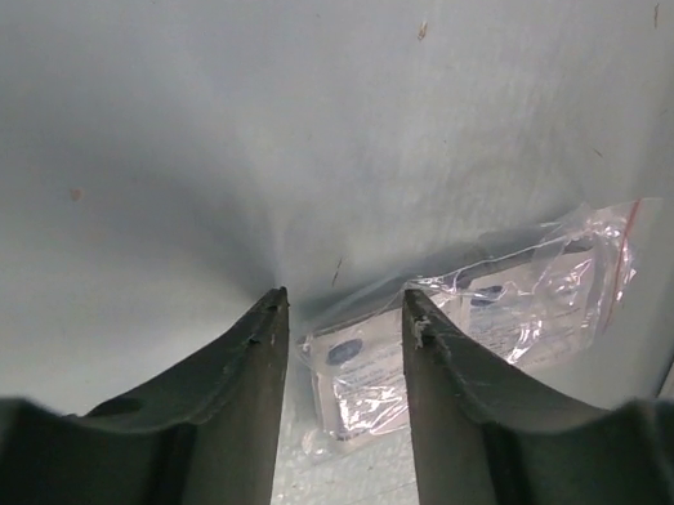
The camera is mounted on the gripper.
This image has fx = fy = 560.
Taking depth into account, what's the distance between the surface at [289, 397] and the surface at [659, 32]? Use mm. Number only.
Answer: 155
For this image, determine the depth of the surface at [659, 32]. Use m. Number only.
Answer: 0.156
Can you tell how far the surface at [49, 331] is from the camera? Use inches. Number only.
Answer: 5.3
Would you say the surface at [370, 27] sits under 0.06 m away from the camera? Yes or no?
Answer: no
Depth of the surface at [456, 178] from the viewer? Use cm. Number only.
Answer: 15.6
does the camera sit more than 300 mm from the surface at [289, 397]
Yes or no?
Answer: no
